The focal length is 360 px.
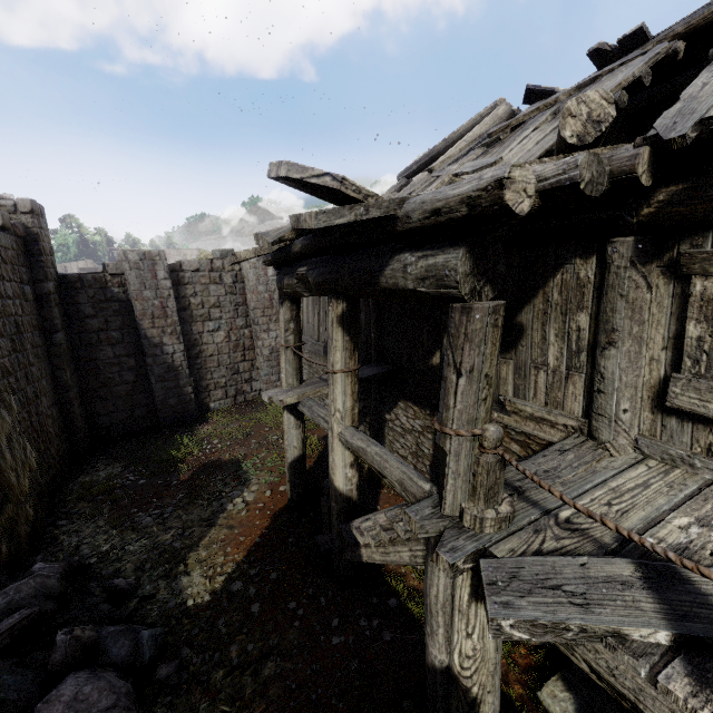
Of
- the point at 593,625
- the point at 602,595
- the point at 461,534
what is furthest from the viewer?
the point at 461,534

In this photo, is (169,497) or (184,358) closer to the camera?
(169,497)

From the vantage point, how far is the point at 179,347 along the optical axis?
1324 cm

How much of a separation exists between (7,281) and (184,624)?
28.2 ft

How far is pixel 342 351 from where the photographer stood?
4754 millimetres

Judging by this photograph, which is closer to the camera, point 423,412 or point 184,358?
point 423,412

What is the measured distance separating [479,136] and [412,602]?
946cm

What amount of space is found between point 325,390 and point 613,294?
4.48 meters

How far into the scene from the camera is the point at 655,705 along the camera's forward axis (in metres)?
1.78

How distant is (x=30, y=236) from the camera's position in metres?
9.73

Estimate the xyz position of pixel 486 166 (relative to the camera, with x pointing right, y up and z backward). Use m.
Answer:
(1.94, 2.84, -5.34)

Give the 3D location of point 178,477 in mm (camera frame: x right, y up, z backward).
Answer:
(-4696, -3195, -9422)

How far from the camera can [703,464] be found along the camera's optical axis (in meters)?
3.30

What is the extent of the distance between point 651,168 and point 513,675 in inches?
213

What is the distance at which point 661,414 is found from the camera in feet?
11.8

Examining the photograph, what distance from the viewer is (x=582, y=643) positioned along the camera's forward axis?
79.5 inches

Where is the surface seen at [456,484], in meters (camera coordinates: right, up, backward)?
(0.83, -1.06, -2.96)

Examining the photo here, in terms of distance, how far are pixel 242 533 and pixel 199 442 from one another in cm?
519

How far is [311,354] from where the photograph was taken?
1172 centimetres

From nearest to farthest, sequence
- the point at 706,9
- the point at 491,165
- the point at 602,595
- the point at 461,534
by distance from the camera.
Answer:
the point at 602,595 → the point at 461,534 → the point at 491,165 → the point at 706,9

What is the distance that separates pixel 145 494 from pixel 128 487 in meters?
0.75

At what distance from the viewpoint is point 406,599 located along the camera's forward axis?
5090 millimetres

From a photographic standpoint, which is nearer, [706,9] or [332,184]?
[332,184]
